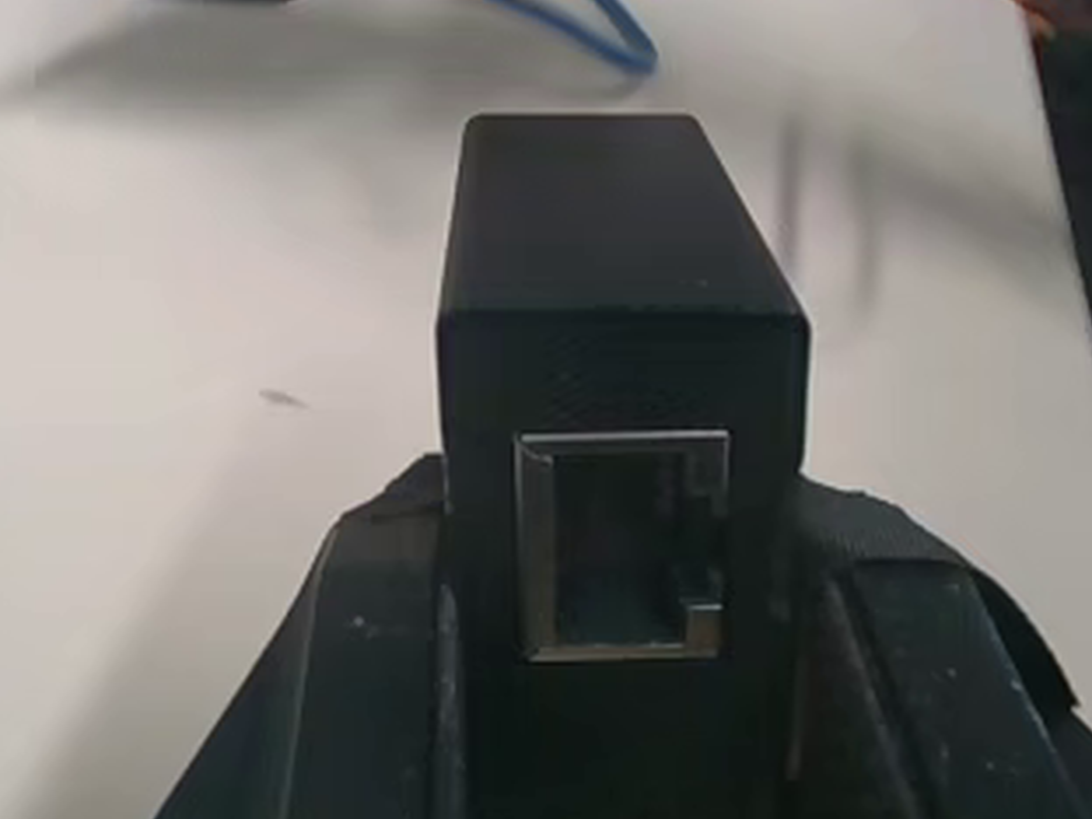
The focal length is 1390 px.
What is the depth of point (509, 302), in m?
0.08
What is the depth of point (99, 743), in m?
0.16
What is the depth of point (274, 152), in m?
0.28
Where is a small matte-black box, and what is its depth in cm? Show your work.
Location: (614, 495)
Edge pixels: (460, 609), (785, 609)
Size in the image = 785 - 460 = 325 px
Real size ≈ 1.8 cm
Depth = focal length * real size / size in the image = 1390 * 1.8 / 325 = 7.7 cm
